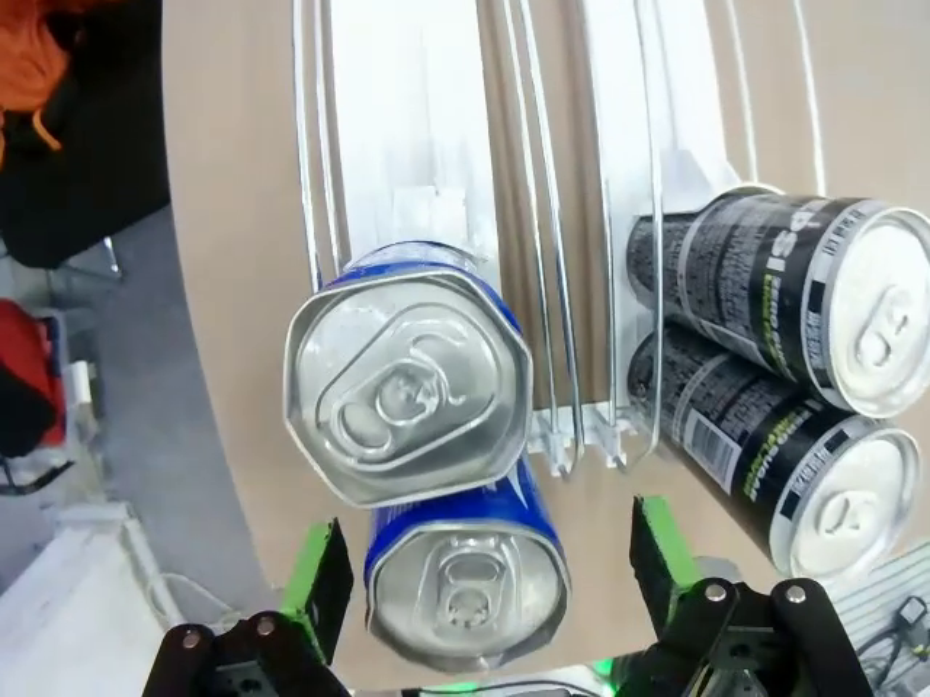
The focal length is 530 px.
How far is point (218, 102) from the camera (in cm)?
21.1
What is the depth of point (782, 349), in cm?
12.2
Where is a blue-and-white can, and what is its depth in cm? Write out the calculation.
Pixel: (409, 362)
Edges: (285, 374), (531, 374)
Span in pixels = 531 - 285 = 246 px
Actual span ≈ 4.9 cm
Distance from the camera = focal length * actual span / span in pixels = 530 * 4.9 / 246 = 10.6 cm
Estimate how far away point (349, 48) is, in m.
0.206
